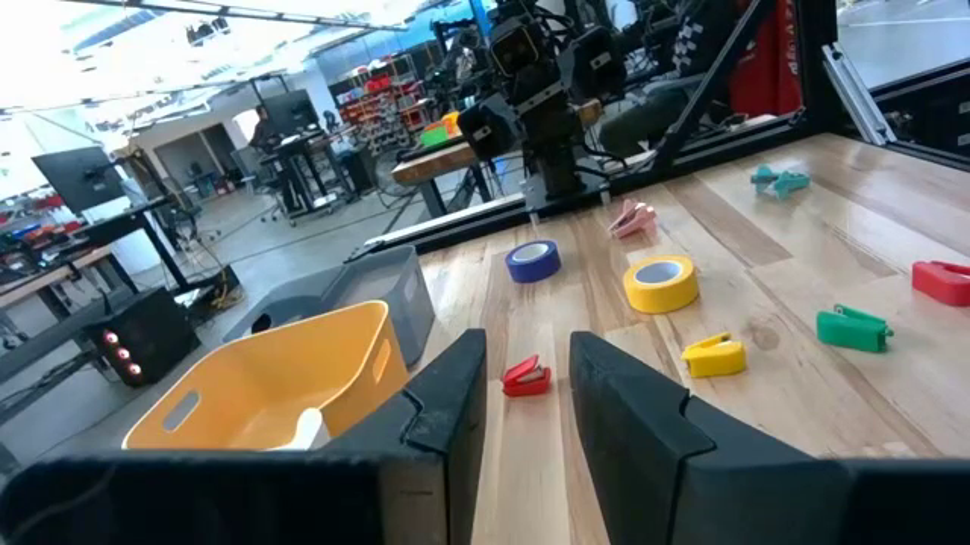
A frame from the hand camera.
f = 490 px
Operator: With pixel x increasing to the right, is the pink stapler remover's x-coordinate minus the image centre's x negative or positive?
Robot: Positive
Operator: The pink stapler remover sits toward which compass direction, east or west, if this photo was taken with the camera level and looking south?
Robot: West
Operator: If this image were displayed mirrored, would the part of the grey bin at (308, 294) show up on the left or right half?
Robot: Right
